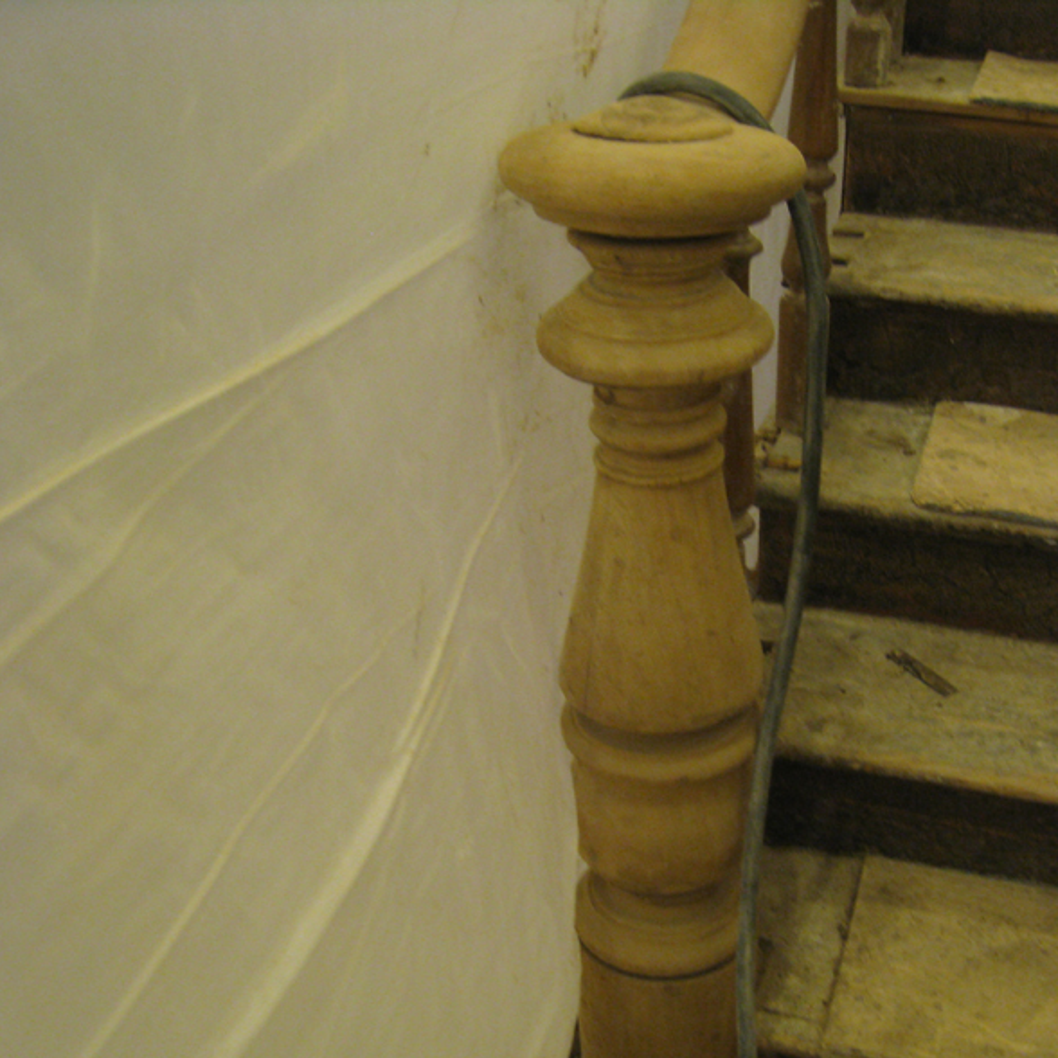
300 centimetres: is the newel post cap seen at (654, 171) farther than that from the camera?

No.

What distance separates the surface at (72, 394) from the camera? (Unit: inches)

~41.2 inches.

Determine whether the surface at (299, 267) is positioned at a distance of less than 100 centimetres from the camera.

No.

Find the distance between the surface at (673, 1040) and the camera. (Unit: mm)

~1849 millimetres.

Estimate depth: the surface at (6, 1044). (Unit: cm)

~103.5 centimetres.

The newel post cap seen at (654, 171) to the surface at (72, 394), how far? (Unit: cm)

~51.4 centimetres.

